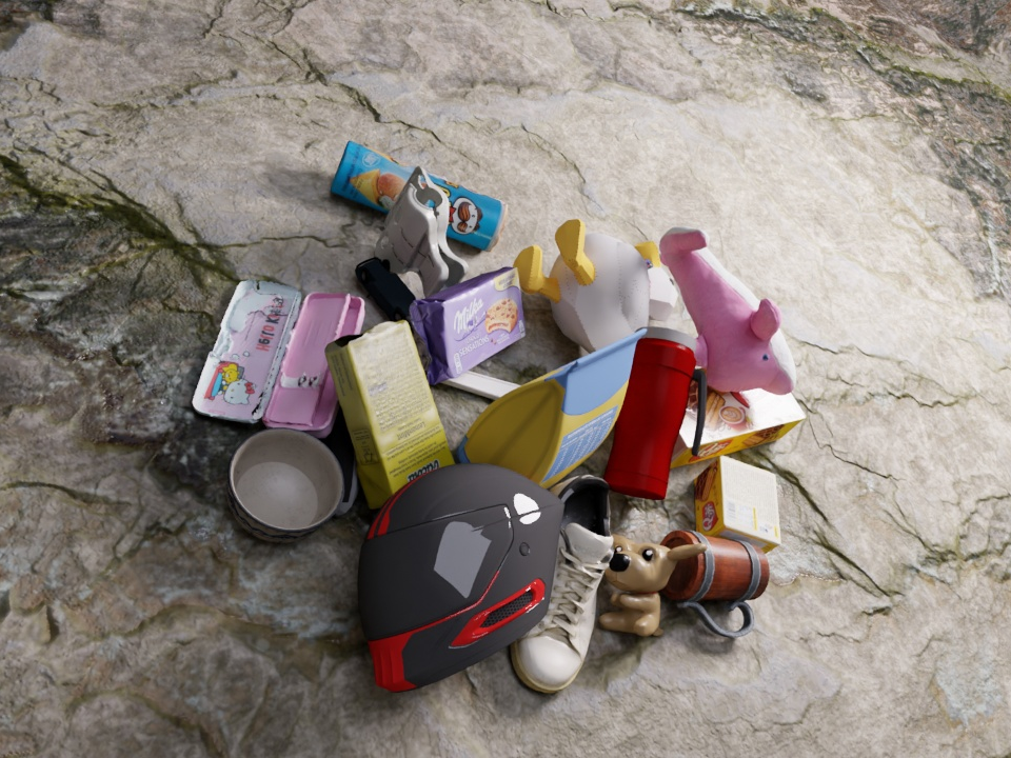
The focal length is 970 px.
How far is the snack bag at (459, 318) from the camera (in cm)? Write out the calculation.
Edge pixels: (415, 336), (521, 294)
Actual span across the view ≈ 13.7 cm
Span in the image = √((521 - 415)² + (336 - 294)²) = 114 px
Depth = focal length × actual span / span in the image = 970 × 13.7 / 114 = 116.6 cm
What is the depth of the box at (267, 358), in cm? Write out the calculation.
Edge pixels: (287, 285), (244, 423)
Actual span across the view ≈ 16.0 cm
Span in the image = √((287 - 244)² + (423 - 285)²) = 145 px
Depth = focal length × actual span / span in the image = 970 × 16.0 / 145 = 107.0 cm
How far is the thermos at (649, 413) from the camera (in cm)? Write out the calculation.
Edge pixels: (684, 333), (639, 497)
Actual span across the view ≈ 20.5 cm
Span in the image = √((684 - 639)² + (497 - 333)²) = 170 px
Depth = focal length × actual span / span in the image = 970 × 20.5 / 170 = 117.0 cm
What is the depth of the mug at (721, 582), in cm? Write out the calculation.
Edge pixels: (661, 590), (765, 590)
Actual span across the view ≈ 12.1 cm
Span in the image = 765 - 661 = 104 px
Depth = focal length × actual span / span in the image = 970 × 12.1 / 104 = 112.9 cm
